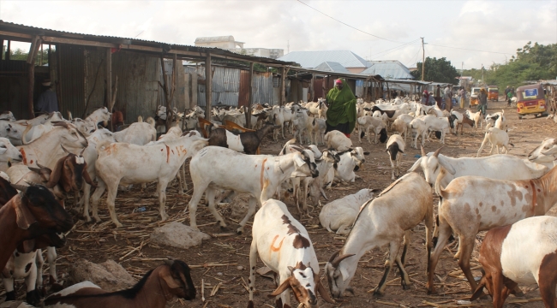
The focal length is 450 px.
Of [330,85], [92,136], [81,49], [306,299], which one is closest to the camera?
[306,299]

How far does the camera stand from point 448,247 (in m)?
6.64

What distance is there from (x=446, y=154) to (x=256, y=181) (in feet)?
34.8

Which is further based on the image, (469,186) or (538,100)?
(538,100)

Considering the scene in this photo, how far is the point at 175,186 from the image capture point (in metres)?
10.1

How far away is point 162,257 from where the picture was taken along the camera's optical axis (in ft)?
20.0

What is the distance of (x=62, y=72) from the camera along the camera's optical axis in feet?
43.8

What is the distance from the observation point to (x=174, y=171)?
25.8ft

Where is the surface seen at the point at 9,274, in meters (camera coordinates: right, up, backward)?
(-2.47, -1.11, -4.15)

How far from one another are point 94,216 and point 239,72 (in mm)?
18120

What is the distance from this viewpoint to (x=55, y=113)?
9.98m

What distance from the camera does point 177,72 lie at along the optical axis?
67.4ft

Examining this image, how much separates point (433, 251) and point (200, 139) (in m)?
4.74

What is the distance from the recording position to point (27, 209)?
11.5ft

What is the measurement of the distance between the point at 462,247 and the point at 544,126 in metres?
23.6

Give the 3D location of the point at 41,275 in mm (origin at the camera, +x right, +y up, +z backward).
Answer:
(-2574, -1326, -4910)

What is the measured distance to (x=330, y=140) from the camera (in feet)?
42.8

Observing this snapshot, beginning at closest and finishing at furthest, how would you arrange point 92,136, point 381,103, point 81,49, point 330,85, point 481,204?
1. point 481,204
2. point 92,136
3. point 81,49
4. point 381,103
5. point 330,85

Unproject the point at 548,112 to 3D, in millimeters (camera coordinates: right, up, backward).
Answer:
(19906, 3060, -33281)

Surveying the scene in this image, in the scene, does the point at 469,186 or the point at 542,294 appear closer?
the point at 542,294

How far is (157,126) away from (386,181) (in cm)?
821

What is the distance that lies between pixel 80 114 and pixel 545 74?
6368 cm

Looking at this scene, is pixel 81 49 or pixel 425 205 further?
pixel 81 49
